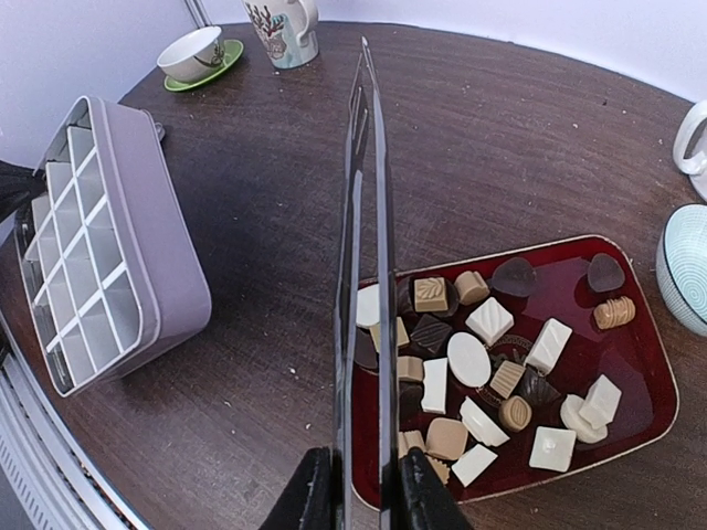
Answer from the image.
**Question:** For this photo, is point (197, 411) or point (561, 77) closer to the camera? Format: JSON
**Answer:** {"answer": "point (197, 411)"}

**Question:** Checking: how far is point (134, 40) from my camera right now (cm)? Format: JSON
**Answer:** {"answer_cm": 60.9}

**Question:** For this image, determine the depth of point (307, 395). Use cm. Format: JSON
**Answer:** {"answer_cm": 26.5}

